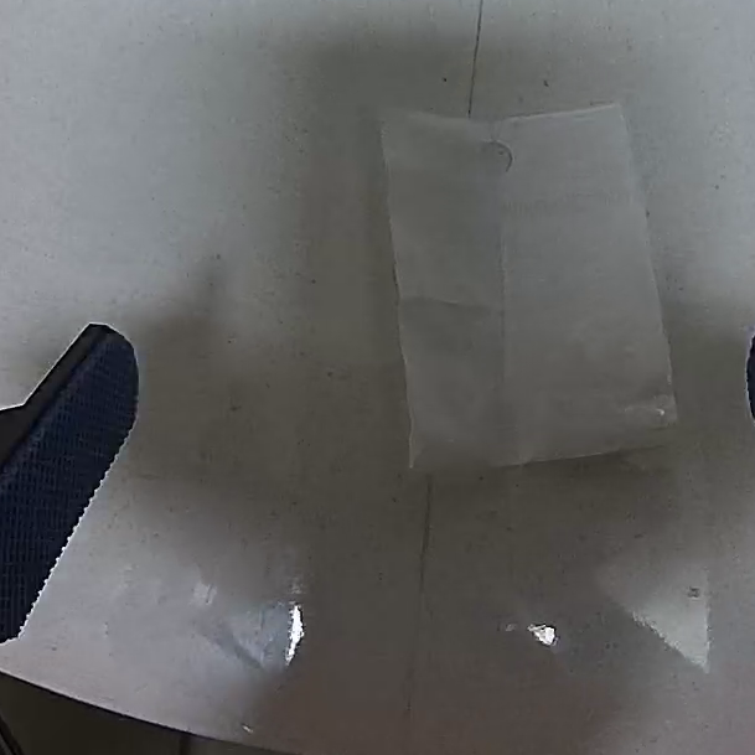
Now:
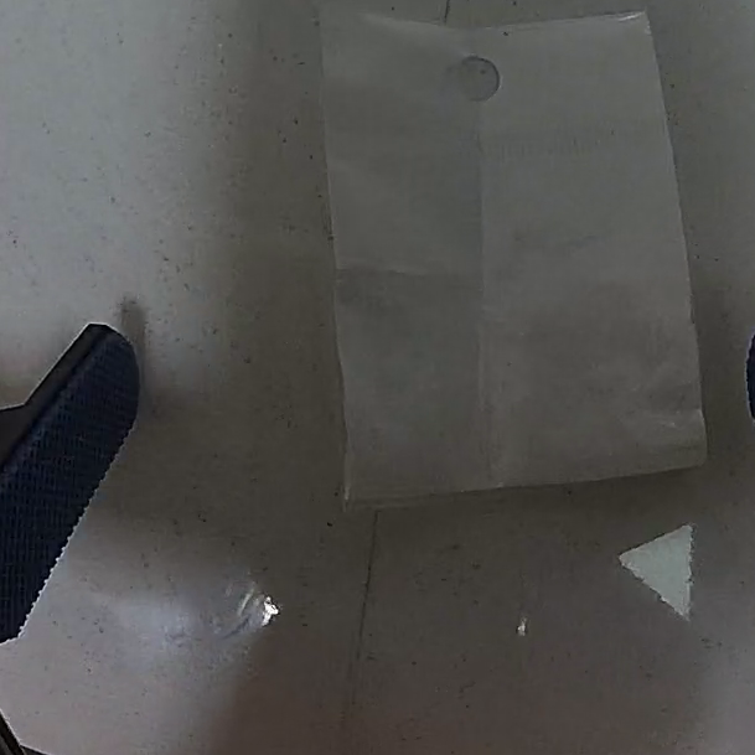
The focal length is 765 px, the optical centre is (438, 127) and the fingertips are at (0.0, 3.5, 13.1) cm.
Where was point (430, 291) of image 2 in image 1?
[468, 316]
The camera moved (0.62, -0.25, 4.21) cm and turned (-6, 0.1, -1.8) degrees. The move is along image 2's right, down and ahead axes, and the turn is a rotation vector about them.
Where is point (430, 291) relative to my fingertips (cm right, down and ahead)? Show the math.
Same point in image 1: (468, 316)
Lens distortion: small
With the camera's turn undone = (468, 316) rotated by (6, -0.1, 1.8) degrees = (461, 234)
Shift in y = 234 - 291 = -57 px
Pixels from centre = 234 - 127 = 107 px
Depth = (focal length * move down - pixels from centre * move ahead) / shift = (765 * (-0.25) - 107 * 4.21) / (-57) = (-191.25 - 450.47) / (-57) = -641.72 / (-57) = 11.3 cm
Right of the camera = (x - centre x) * depth / focal length = (430 - 438) * 11.3 / 765 = -0.1 cm
Down from the camera = (y - centre y) * depth / focal length = (291 - 127) * 11.3 / 765 = 2.4 cm
Offset = (right, down, depth) - fingertips = (-0.1, 2.4, 11.3) - (0.0, 3.5, 13.1) = (-0.1, -1.1, -1.8) cm
Between the fingers? maybe
